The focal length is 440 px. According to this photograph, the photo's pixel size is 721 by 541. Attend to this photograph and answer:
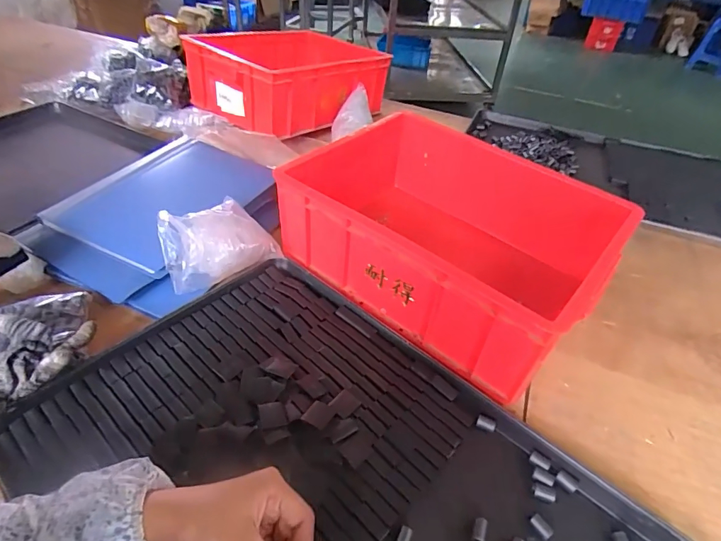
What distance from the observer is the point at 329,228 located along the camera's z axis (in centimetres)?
58.0

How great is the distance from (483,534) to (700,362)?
1.356 feet

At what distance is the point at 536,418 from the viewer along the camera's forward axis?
0.515m

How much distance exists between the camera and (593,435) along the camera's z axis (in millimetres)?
506

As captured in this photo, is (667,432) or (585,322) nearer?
(667,432)

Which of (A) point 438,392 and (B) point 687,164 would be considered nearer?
(A) point 438,392

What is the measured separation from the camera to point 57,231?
0.665 m

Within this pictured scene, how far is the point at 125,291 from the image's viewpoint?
0.603 metres

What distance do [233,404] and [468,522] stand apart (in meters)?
0.261

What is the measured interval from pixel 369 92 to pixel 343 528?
0.927 m

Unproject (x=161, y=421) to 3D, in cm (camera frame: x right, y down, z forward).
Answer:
(-20.8, 15.8, 46.4)

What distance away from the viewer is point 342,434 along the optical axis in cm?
45.9

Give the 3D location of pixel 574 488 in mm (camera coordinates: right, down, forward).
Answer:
(215, 220, 445)

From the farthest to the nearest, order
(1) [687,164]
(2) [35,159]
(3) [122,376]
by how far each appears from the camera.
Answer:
1. (1) [687,164]
2. (2) [35,159]
3. (3) [122,376]

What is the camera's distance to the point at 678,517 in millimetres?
442

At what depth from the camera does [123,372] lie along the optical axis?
508mm

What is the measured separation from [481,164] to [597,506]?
48.9 centimetres

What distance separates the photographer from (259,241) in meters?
0.637

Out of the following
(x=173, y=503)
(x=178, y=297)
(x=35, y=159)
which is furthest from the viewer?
(x=35, y=159)

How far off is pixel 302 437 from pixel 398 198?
51.4 cm

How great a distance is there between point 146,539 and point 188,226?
14.57 inches

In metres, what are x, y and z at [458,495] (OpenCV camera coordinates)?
(0.095, 0.217, 0.428)

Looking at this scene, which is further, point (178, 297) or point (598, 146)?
point (598, 146)
